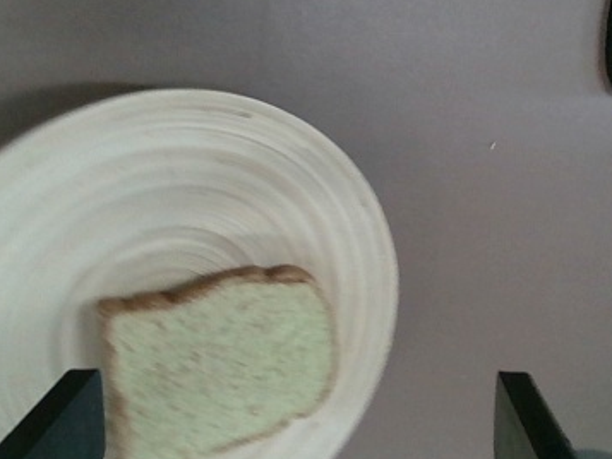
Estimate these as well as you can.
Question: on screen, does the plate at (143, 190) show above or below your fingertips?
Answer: above

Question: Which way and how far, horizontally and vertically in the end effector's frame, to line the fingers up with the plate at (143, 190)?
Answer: 3.9 inches to the left, then 1.1 inches up

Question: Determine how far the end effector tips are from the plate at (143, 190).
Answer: ~9.1 inches

